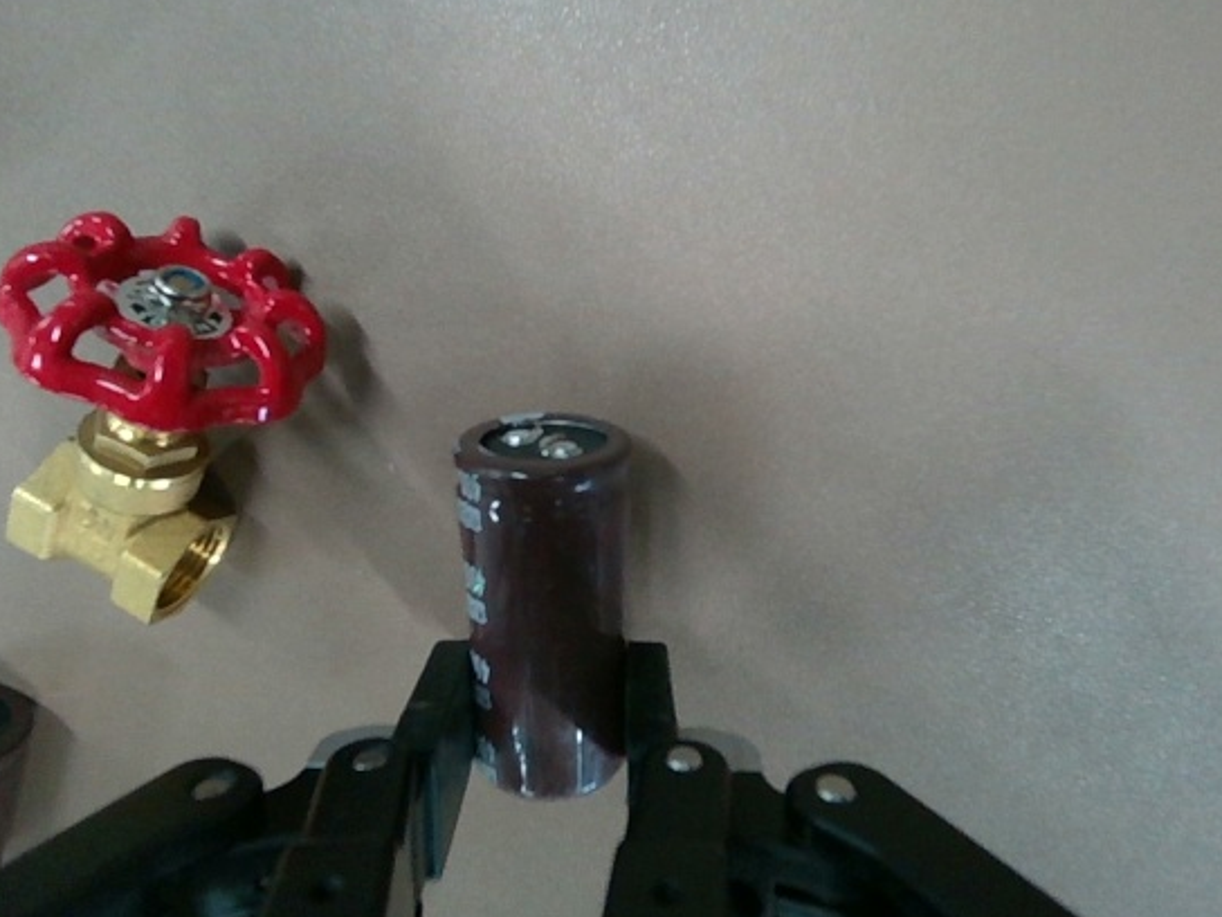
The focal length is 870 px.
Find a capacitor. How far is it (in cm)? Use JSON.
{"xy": [542, 486], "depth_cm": 13.5}
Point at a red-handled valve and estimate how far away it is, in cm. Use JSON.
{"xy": [183, 311], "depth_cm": 14.4}
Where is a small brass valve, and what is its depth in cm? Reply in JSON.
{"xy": [124, 497], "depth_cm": 15.8}
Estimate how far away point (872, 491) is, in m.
0.17
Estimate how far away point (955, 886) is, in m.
0.09
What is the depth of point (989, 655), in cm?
16.7
